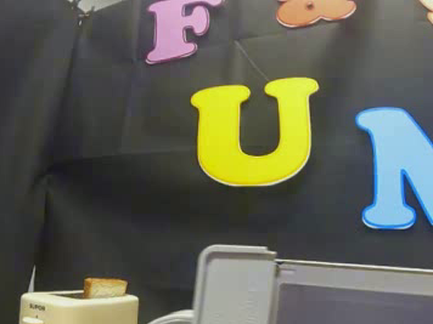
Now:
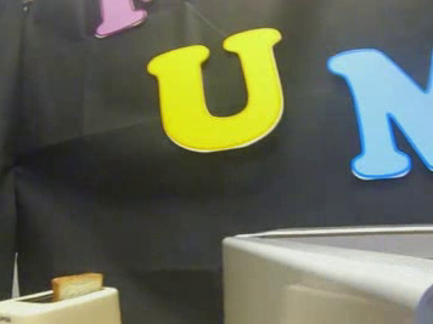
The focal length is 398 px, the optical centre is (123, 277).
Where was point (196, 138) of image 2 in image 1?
[226, 172]
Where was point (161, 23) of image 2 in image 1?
[209, 58]
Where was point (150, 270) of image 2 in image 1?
[164, 286]
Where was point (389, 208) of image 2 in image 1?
[390, 253]
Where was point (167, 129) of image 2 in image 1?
[200, 159]
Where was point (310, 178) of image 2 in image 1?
[324, 221]
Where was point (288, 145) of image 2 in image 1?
[309, 188]
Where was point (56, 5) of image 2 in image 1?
[111, 24]
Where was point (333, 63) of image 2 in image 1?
[361, 118]
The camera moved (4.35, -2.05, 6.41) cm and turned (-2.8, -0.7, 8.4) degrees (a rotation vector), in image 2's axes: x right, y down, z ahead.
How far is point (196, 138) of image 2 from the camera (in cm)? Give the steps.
Match in image 1: (226, 172)
Lens distortion: too large to triangulate
Depth ≈ 75.8 cm
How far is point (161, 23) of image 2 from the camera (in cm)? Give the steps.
Match in image 1: (209, 58)
Lens distortion: too large to triangulate
Depth ≈ 76.2 cm
